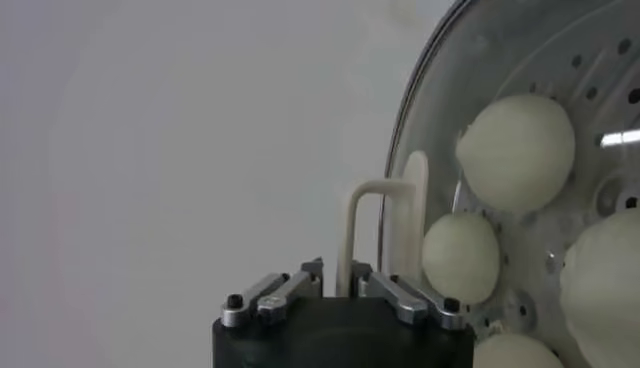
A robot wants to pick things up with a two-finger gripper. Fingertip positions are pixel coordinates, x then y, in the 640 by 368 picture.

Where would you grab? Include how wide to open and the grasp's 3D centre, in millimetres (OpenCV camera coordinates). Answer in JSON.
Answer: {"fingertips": [[517, 223], [519, 93]], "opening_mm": 83, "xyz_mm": [124, -17, 205]}

